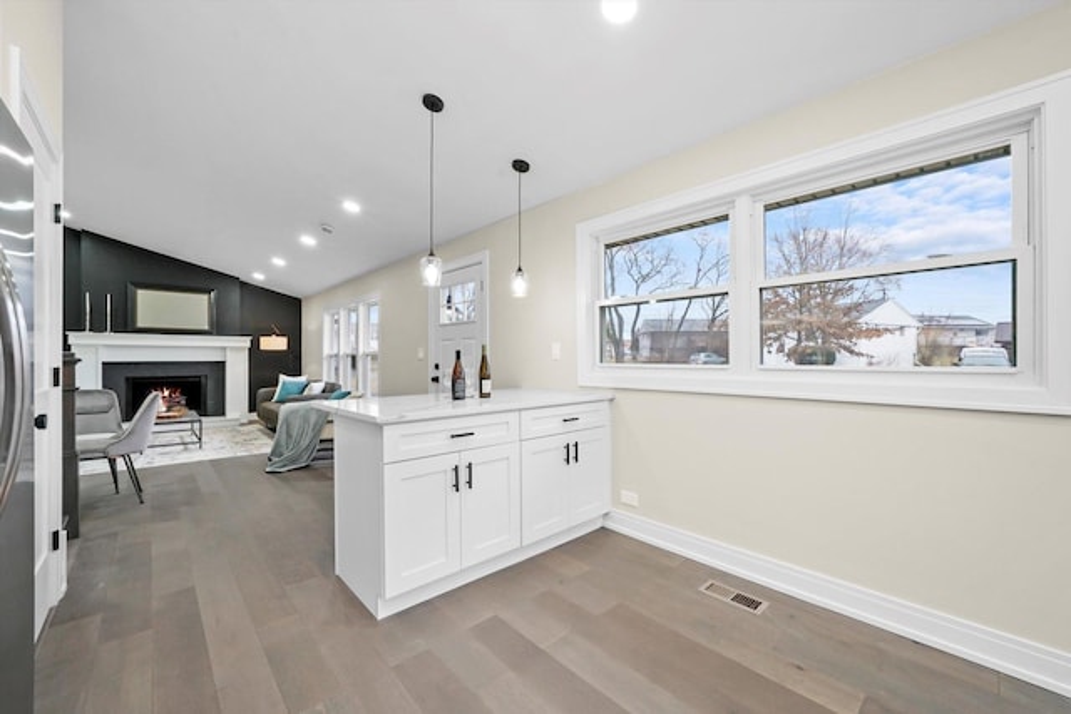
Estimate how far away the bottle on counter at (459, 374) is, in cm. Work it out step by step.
Edges: (458, 349), (458, 400)
Actual size ≈ 30.3 cm
Size in pixels = 400 - 349 = 51 px
Focal length ≈ 460 px
Depth = focal length * actual size / size in pixels = 460 * 30.3 / 51 = 273.3 cm
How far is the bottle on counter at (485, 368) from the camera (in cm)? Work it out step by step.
Edges: (484, 345), (484, 398)
Actual size ≈ 34.4 cm
Size in pixels = 398 - 345 = 53 px
Depth = focal length * actual size / size in pixels = 460 * 34.4 / 53 = 298.6 cm
